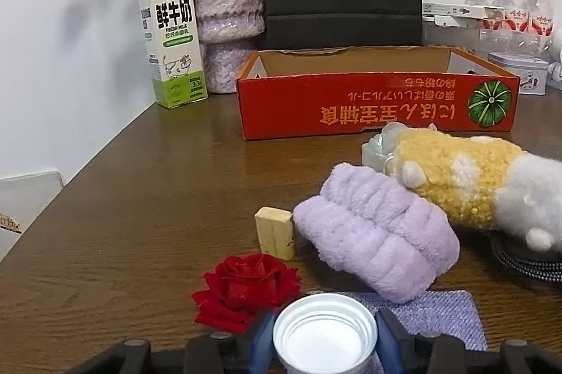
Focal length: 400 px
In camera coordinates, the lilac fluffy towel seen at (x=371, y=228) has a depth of 20 centimeters.
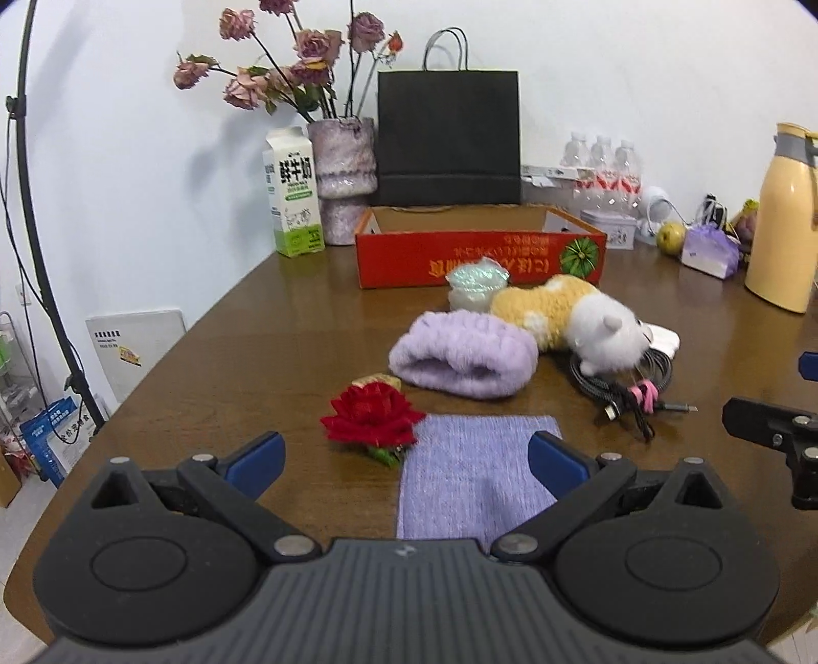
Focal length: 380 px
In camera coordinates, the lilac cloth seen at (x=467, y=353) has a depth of 24 centimeters.
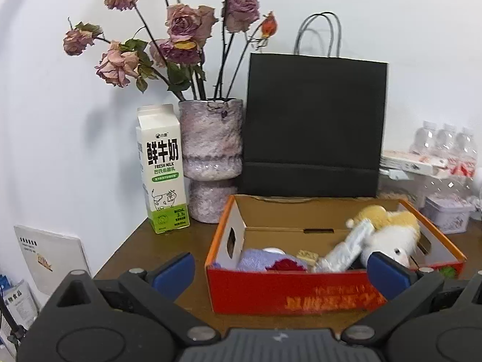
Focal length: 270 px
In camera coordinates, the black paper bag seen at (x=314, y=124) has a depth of 47 centimeters.
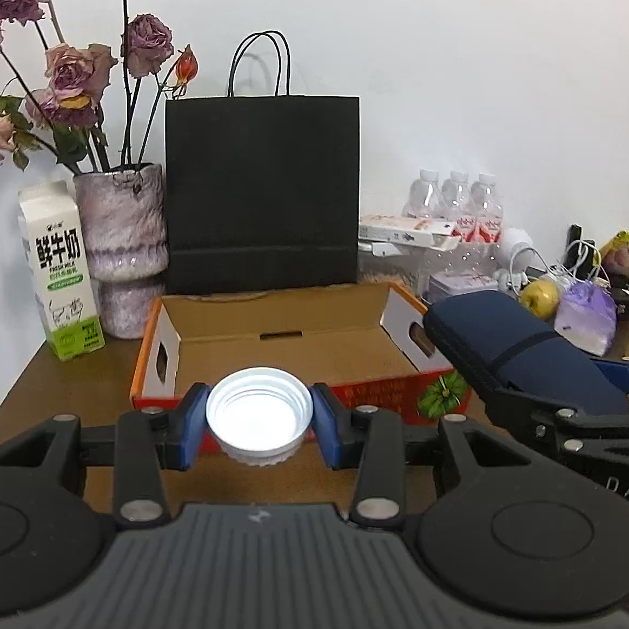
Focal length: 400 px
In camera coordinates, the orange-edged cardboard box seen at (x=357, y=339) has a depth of 55 centimeters.
